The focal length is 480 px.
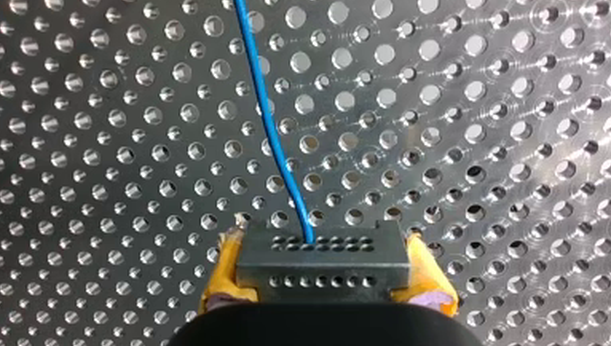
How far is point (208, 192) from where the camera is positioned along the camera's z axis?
0.26 meters

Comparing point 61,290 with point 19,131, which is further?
point 61,290

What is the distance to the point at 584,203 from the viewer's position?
0.749 ft

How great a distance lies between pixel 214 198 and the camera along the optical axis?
260 mm

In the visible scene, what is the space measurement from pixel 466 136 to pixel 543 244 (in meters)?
0.07

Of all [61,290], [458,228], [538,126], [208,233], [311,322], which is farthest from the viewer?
[61,290]

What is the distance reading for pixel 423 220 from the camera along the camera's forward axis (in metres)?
0.24

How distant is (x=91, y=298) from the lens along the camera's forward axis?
29.3 centimetres

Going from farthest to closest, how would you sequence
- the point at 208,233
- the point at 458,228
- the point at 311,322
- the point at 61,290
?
the point at 61,290 → the point at 208,233 → the point at 458,228 → the point at 311,322

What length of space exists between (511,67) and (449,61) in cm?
2.7

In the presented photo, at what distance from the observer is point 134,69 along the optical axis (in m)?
0.25

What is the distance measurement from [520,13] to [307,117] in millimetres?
105

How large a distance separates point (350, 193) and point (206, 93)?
0.09 m

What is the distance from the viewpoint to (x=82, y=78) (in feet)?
0.83

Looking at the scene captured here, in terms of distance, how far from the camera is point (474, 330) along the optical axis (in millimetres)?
257

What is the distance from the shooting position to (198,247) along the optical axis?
271 mm

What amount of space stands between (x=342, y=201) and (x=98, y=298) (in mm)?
163

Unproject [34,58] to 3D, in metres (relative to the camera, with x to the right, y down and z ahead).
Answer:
(-0.140, -0.059, 0.254)

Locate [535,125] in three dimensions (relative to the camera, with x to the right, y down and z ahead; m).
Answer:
(0.106, -0.022, 0.222)

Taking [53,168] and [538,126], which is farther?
[53,168]

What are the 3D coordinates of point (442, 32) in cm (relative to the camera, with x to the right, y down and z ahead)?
(6.2, -6.3, 21.7)

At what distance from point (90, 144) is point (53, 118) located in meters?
0.02

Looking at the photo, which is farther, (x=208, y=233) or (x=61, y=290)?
(x=61, y=290)
